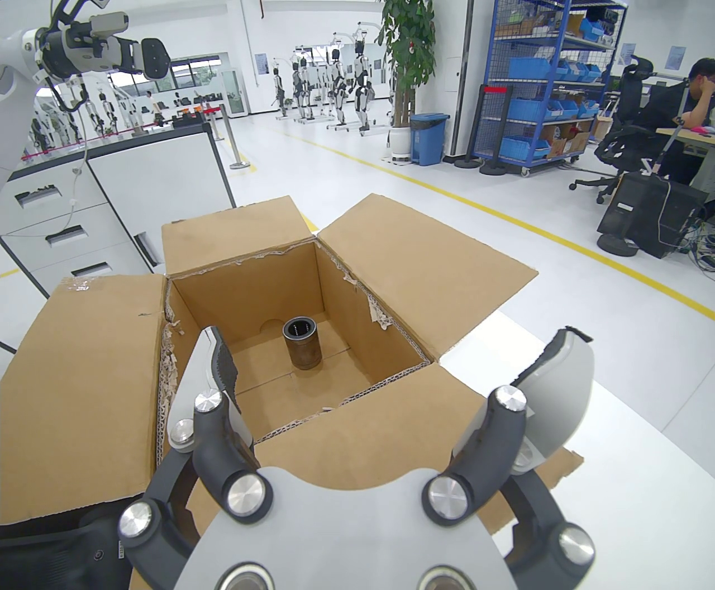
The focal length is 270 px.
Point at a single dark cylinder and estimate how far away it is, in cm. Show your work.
Pixel: (302, 344)
Edges: (297, 317), (307, 370)
Apparent span = sqrt((307 - 297)^2 + (370 - 317)^2) = 54 px
Real span: about 8.5 cm
Distance from the camera = focal length * real span / apparent span = 270 * 8.5 / 54 = 42.5 cm
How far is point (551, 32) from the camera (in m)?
1.78
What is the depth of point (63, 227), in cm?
78.8
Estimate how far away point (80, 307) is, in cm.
29.2
